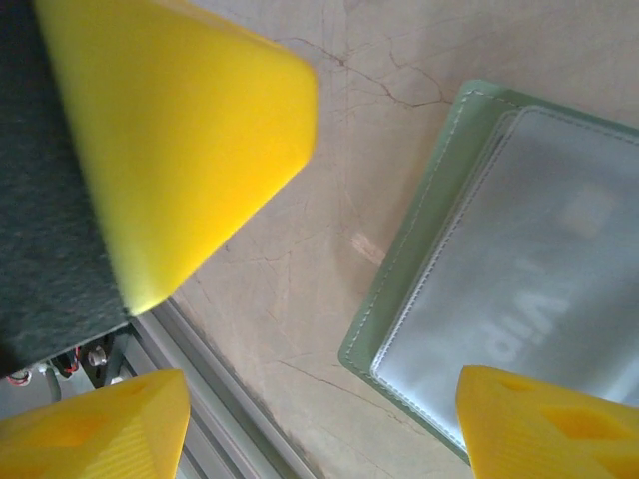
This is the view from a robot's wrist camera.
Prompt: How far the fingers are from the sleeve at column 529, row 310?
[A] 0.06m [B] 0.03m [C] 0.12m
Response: [A] 0.06m

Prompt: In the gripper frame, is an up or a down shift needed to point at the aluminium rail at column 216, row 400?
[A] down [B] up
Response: [A] down

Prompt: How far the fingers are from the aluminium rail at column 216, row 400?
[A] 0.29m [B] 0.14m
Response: [B] 0.14m

